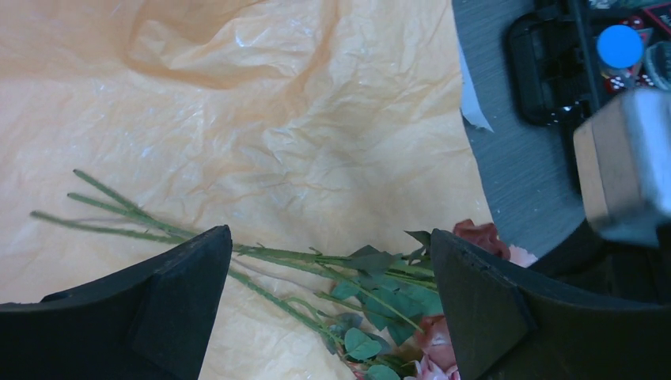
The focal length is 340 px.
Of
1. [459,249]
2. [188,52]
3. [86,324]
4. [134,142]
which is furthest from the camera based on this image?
[134,142]

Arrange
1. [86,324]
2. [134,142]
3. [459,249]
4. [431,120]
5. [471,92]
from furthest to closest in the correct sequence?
[471,92]
[431,120]
[134,142]
[459,249]
[86,324]

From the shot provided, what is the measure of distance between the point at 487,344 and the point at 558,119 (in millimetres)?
390

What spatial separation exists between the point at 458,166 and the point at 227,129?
250 millimetres

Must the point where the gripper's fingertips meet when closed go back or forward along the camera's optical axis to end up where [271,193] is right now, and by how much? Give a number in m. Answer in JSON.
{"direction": "forward", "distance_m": 0.188}

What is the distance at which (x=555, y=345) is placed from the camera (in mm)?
65

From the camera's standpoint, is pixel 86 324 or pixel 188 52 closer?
pixel 86 324

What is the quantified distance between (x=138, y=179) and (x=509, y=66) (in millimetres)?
439

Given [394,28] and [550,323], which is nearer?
[550,323]

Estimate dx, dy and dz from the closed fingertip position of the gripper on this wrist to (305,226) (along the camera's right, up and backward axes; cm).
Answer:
(-2.7, -1.7, -19.4)

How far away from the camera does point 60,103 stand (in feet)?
1.029

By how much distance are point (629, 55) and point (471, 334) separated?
1.458ft

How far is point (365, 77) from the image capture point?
330 mm

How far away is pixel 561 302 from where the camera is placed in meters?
0.065

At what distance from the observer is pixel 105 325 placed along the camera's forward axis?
0.068 metres

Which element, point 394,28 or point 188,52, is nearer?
point 188,52

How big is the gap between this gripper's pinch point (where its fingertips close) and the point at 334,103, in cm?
20.6

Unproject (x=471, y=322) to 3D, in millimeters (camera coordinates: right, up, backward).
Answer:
(42, -41, -105)

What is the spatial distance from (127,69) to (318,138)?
191 mm

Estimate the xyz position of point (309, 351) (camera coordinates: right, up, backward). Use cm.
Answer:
(-2.4, -15.3, -32.5)

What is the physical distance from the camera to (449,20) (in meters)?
0.344

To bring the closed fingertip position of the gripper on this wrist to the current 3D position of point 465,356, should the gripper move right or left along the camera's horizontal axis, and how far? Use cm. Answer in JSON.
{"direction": "right", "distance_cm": 4.5}

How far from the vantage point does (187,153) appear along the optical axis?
332mm

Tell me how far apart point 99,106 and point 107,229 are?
11.7 centimetres

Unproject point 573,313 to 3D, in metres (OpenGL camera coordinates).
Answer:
(0.043, -0.022, -0.061)

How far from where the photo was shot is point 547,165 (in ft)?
1.353

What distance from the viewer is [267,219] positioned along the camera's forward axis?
1.106 feet
